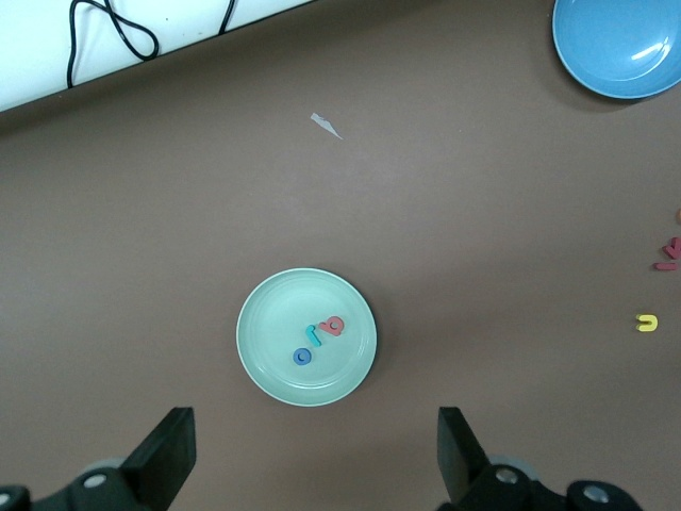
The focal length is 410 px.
Operator: Is the green plate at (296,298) to your left, gripper-wise? (yes/no)
Robot: yes
Operator: How much further along its pointing direction must the tool tip go to reach the level of the green plate?
Robot: 426 mm
